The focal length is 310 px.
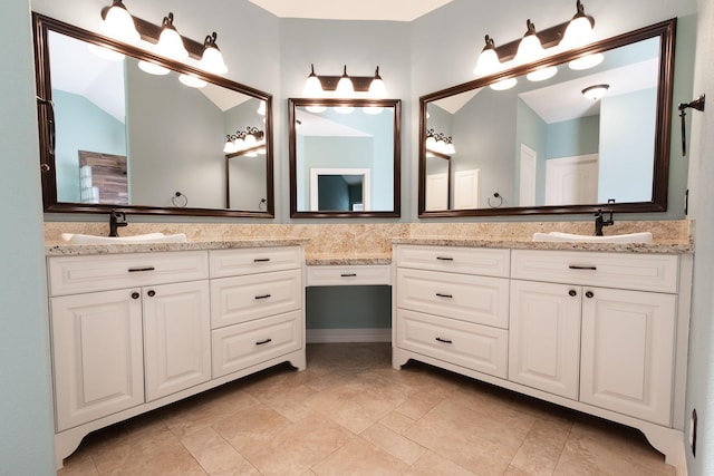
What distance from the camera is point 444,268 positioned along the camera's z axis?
177 centimetres

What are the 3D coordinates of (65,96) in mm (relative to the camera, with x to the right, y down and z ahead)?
(-1451, -704, 1519)

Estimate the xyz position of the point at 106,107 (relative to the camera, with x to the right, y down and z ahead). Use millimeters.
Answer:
(-1341, -699, 1636)

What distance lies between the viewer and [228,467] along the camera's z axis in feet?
3.85

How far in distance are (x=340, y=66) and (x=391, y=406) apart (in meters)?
2.40

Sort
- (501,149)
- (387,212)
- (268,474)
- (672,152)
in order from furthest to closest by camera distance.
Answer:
(387,212) > (501,149) > (672,152) > (268,474)

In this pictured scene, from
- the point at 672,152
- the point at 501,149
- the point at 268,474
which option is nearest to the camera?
the point at 268,474

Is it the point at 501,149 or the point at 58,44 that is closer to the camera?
the point at 58,44

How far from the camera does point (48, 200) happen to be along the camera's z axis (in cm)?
148

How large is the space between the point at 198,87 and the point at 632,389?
2.81 meters

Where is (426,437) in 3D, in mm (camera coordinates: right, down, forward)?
(306, 877, 1342)

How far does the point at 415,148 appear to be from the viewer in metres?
2.47

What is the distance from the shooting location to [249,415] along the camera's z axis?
1.51 meters

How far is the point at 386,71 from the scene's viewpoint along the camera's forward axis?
96.5 inches

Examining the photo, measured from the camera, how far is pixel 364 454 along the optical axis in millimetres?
1245

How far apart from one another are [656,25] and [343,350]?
2625mm

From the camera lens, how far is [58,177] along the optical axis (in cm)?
151

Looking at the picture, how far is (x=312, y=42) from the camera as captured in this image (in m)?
2.40

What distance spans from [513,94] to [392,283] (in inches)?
58.4

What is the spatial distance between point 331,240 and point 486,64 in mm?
1647

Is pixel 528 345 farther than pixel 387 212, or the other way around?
pixel 387 212

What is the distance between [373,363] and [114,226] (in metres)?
1.74

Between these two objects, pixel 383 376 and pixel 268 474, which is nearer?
pixel 268 474
